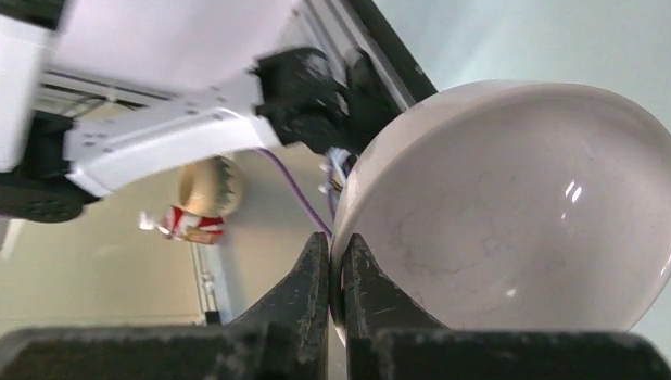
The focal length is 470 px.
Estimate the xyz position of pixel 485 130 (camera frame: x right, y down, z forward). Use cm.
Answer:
(5.0, -2.0, 15.4)

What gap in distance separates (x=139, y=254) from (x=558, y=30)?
79.6 cm

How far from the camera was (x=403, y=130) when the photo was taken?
0.132 metres

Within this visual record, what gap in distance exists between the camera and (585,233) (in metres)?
0.166

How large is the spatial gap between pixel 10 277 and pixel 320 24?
0.653 metres

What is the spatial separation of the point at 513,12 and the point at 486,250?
304 millimetres

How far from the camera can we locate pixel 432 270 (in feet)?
0.575

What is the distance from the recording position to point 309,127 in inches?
17.00

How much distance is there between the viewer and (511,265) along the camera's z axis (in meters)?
0.177

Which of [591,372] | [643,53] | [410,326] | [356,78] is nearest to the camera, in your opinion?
[591,372]

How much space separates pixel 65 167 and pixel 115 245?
0.486m

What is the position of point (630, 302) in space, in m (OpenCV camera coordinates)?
(0.100, 0.038, 0.157)

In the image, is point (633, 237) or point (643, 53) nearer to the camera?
point (633, 237)

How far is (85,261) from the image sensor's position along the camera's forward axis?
0.837 metres

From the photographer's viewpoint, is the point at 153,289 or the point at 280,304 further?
the point at 153,289

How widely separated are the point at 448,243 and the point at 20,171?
0.403 meters

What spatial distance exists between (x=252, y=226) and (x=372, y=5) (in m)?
0.381

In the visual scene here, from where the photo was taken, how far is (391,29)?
55.0 centimetres

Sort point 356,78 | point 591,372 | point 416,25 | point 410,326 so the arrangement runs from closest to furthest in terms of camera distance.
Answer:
point 591,372 < point 410,326 < point 416,25 < point 356,78

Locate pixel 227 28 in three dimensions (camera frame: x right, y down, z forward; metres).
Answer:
(-0.168, -0.251, 0.722)

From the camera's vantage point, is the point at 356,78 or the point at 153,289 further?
the point at 153,289

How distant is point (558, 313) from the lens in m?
0.169

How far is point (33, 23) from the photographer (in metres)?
0.295
